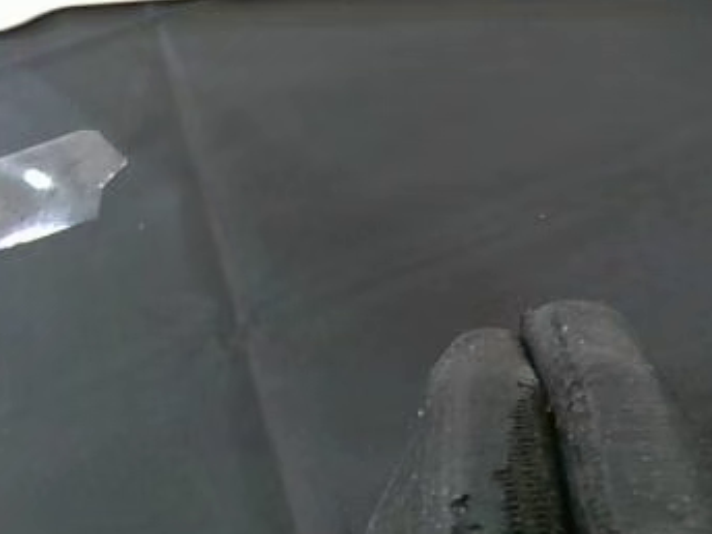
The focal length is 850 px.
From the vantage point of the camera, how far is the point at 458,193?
238 mm

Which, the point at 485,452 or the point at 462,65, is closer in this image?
the point at 485,452

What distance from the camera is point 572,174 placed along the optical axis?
0.757 ft

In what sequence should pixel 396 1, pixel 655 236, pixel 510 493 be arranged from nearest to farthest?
pixel 510 493 < pixel 655 236 < pixel 396 1

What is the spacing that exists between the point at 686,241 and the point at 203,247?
0.135 m

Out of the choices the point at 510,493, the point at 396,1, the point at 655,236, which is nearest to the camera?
the point at 510,493

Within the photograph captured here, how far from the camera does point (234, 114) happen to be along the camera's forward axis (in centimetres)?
28.8

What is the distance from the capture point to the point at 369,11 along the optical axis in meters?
0.309

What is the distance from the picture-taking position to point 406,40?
290mm

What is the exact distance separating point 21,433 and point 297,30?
0.169 m

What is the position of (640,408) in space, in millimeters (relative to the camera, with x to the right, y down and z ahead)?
(23, 11, 65)

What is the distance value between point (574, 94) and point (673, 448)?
20.6 centimetres

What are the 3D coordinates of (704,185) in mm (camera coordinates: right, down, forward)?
(93, -22, 214)

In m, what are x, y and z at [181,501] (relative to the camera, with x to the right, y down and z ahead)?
(-0.038, 0.052, 0.192)

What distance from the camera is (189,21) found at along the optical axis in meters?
0.336

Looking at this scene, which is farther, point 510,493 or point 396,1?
point 396,1

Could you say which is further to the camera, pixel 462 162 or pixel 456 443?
pixel 462 162

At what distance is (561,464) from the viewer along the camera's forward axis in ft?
0.207

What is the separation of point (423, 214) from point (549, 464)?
0.579 ft

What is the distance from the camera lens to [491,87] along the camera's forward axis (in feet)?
0.861

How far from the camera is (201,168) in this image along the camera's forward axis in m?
0.276

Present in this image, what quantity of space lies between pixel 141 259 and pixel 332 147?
0.065 m

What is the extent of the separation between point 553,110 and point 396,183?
53 mm
